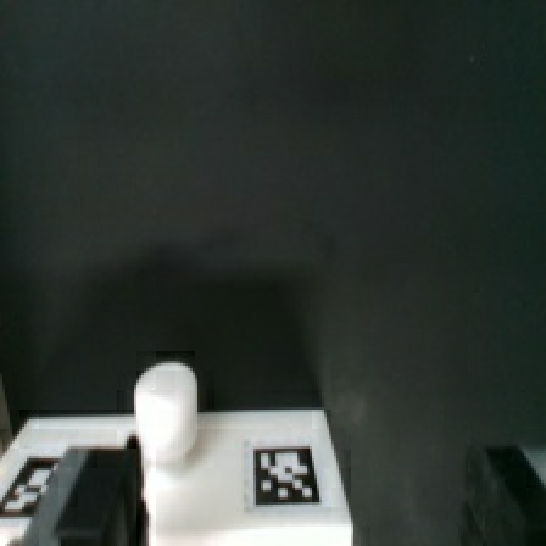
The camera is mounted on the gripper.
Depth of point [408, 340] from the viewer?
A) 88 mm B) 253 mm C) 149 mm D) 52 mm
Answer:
C
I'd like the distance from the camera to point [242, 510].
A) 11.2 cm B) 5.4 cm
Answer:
A
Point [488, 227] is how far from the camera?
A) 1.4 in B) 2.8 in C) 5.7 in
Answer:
C
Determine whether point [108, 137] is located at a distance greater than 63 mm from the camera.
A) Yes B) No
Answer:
A
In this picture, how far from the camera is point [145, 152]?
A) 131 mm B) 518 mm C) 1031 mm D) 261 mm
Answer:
A
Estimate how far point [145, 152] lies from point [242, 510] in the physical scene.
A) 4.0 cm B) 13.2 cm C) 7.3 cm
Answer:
C
